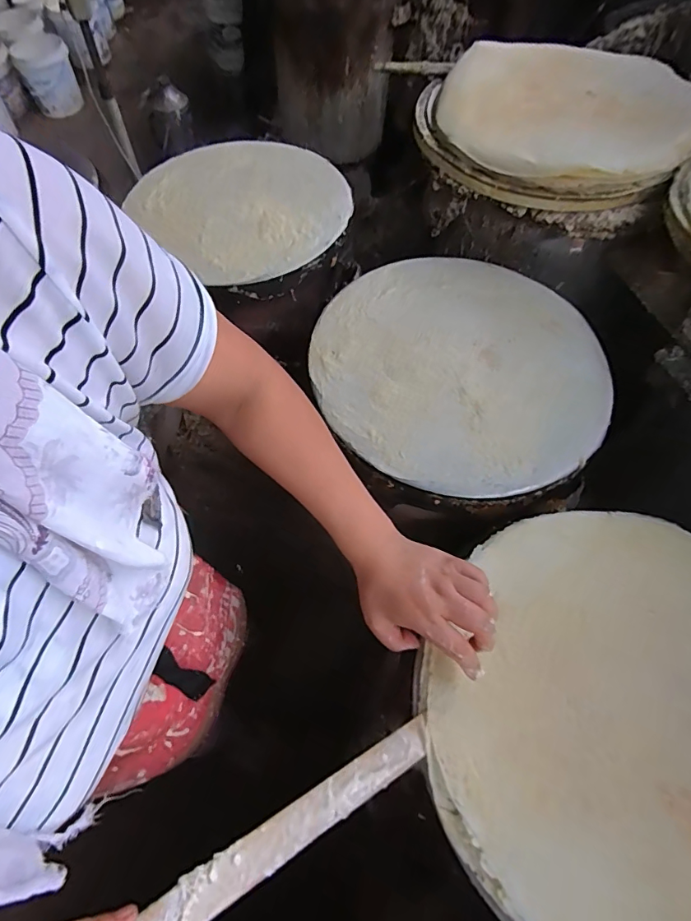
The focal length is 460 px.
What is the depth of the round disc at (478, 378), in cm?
58.5
